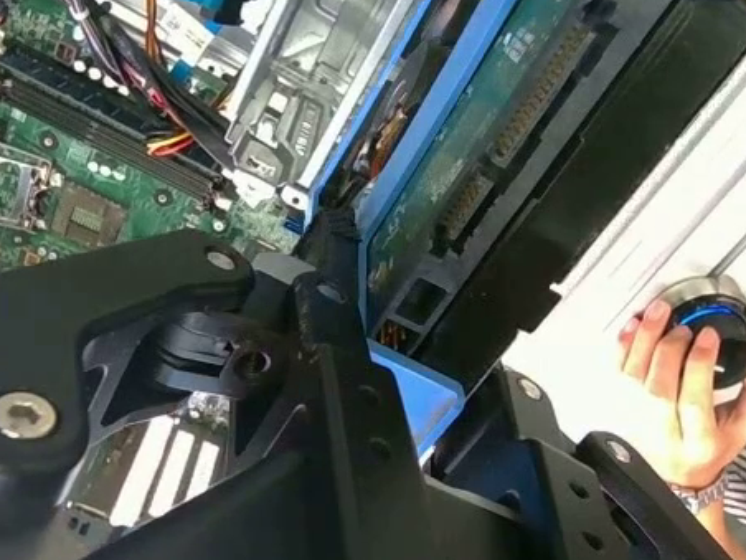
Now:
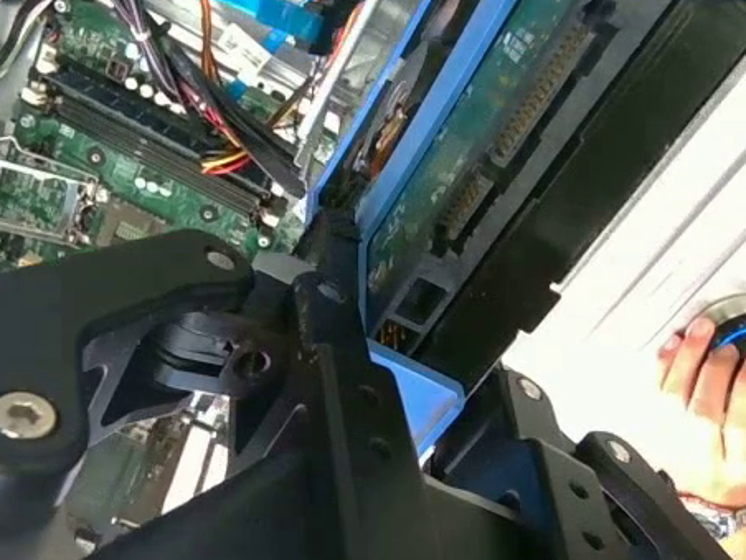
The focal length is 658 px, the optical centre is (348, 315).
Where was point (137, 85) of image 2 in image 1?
[86, 67]
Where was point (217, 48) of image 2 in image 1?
[160, 28]
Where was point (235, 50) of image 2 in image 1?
[177, 30]
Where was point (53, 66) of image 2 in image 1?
[0, 49]
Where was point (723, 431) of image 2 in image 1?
[679, 410]
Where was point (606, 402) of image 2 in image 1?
[568, 386]
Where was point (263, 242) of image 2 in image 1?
[218, 226]
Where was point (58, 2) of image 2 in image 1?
out of view
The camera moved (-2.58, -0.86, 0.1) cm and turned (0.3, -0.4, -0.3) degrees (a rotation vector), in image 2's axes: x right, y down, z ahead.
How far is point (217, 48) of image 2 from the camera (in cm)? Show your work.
Match in image 1: (160, 28)
Lens distortion: small
Without the rotation = (160, 28) rotated by (-0.3, 0.4, 0.3) degrees = (167, 32)
Shift in x = 167 - 217 = -50 px
Pixels from centre = 167 - 348 = -181 px
Depth = (focal length · move right - pixels from centre · move ahead) / shift = (658 · (-2.58) - (-181) · 0.1) / (-50) = (-1697.64 - (-18.1)) / (-50) = -1679.54 / (-50) = 33.6 cm
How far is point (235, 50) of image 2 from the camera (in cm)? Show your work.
Match in image 1: (177, 30)
Lens distortion: small
Without the rotation = (177, 30) rotated by (-0.3, 0.4, 0.3) degrees = (184, 34)
Shift in x = 184 - 235 = -51 px
Pixels from centre = 184 - 348 = -164 px
Depth = (focal length · move right - pixels from centre · move ahead) / shift = (658 · (-2.58) - (-164) · 0.1) / (-51) = (-1697.64 - (-16.4)) / (-51) = -1681.24 / (-51) = 33.0 cm
